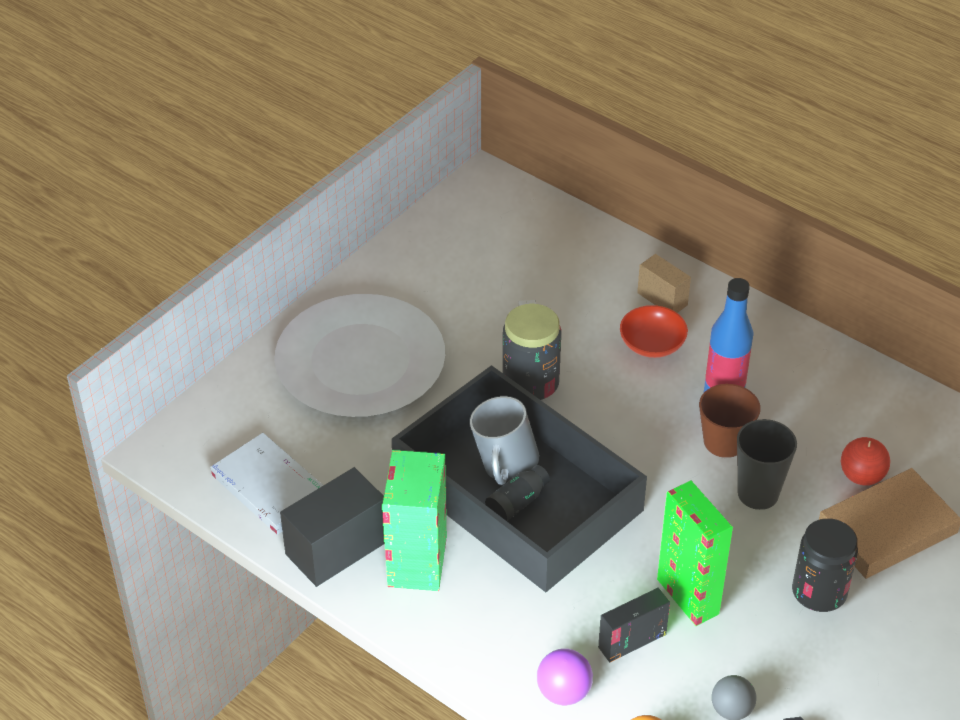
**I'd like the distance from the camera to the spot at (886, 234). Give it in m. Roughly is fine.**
4.2

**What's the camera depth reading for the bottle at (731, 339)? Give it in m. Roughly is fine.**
2.6

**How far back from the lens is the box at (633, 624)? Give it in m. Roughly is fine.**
2.4

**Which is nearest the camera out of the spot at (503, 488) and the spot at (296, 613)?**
spot at (503, 488)

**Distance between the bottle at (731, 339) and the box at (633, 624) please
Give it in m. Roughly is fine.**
0.5

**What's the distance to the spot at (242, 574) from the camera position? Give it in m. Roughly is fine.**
3.1

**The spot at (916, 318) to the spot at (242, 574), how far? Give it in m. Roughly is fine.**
1.2

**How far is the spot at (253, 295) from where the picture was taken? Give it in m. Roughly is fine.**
2.8

